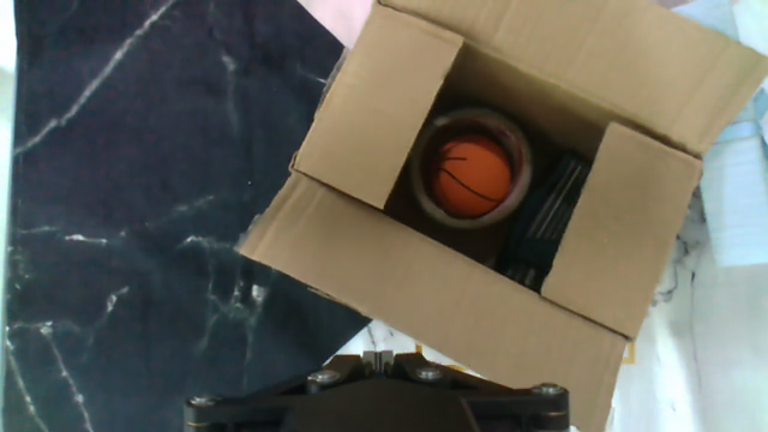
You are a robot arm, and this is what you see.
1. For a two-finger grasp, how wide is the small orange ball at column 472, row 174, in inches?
The small orange ball at column 472, row 174: about 2.3in.
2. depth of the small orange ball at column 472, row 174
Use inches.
It's 15.0in away.
